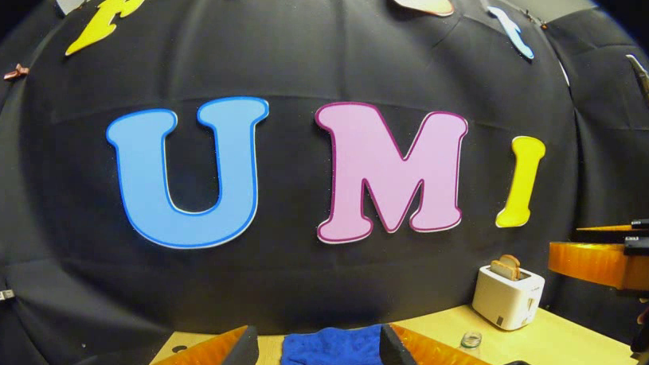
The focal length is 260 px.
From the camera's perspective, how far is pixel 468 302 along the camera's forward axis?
62.3 centimetres

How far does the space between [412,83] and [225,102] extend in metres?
0.385

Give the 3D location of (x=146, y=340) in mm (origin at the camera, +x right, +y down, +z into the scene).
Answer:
(-528, 516, 462)

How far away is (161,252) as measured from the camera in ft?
1.391

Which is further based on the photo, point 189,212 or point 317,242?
point 317,242

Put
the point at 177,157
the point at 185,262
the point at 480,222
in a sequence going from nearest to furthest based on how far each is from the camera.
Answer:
the point at 177,157
the point at 185,262
the point at 480,222

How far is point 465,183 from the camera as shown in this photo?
0.527 m

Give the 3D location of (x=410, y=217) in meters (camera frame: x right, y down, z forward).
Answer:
(0.188, 0.082, 0.521)

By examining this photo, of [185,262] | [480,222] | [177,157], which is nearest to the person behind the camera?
[177,157]

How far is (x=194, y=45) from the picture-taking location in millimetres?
408

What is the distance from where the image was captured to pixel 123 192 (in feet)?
1.218

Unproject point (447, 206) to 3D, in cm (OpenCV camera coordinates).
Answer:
(28.1, 5.5, 52.6)

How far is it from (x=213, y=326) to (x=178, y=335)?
150mm

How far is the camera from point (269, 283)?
49.5 centimetres

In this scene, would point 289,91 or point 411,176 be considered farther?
point 411,176

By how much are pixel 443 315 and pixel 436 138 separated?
57.5cm

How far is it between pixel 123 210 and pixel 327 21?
24.78 inches

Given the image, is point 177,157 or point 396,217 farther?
point 396,217

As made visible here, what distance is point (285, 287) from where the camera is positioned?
50.4cm

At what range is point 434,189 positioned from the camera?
51.6 cm

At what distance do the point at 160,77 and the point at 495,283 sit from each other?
38.00 inches

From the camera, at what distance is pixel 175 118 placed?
397 millimetres

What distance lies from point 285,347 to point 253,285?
21.4 cm
